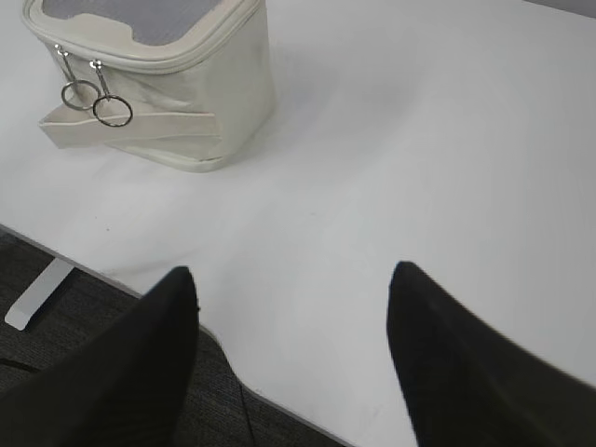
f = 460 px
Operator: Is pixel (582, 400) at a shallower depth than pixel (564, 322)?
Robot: Yes
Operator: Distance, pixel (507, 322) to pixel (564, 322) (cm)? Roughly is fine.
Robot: ~4 cm
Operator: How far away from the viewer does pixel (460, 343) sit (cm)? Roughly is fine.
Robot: ~8 cm
